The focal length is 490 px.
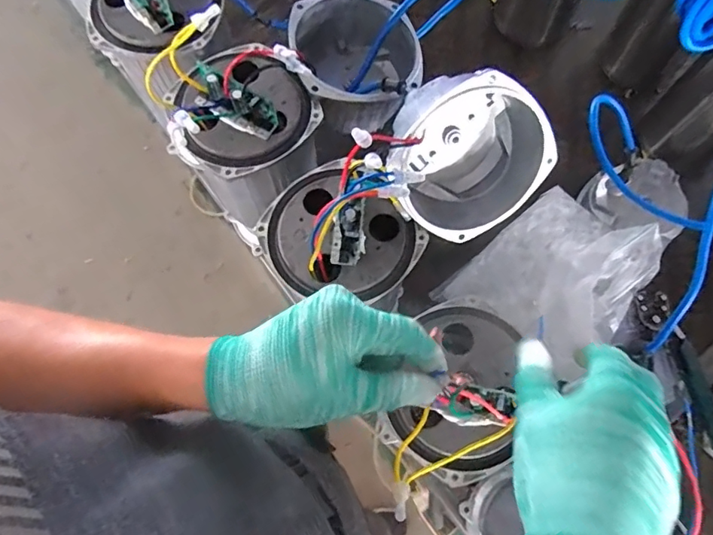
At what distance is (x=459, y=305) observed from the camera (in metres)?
0.420

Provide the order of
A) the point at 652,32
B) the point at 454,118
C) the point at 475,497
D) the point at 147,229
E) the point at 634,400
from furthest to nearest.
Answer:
the point at 147,229
the point at 652,32
the point at 475,497
the point at 454,118
the point at 634,400

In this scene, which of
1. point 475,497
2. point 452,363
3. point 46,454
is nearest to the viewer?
point 46,454

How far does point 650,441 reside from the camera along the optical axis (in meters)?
0.253

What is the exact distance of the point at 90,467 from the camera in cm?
23.8

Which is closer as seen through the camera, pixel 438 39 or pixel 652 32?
pixel 652 32

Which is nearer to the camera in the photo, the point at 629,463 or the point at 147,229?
the point at 629,463

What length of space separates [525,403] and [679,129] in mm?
579

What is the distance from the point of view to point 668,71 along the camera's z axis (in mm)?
687

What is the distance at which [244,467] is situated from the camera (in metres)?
0.333

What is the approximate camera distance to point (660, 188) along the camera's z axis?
628 millimetres

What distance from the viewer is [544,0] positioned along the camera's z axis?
742 millimetres

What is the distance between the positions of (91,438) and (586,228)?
22.44 inches

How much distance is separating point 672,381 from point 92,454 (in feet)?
1.927

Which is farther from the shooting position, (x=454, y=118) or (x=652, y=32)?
(x=652, y=32)

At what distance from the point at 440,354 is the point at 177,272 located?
1.480m

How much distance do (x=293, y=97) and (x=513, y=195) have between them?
230 mm

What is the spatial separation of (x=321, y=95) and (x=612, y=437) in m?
0.392

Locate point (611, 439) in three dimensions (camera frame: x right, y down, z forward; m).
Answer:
(0.133, 0.090, 0.248)

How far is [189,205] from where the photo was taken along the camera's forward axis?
1639 millimetres

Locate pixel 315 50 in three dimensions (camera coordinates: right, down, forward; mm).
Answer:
(-46, -246, 571)

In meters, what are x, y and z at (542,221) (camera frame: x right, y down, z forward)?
(0.238, -0.059, 0.621)

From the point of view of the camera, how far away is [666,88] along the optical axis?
0.694 metres
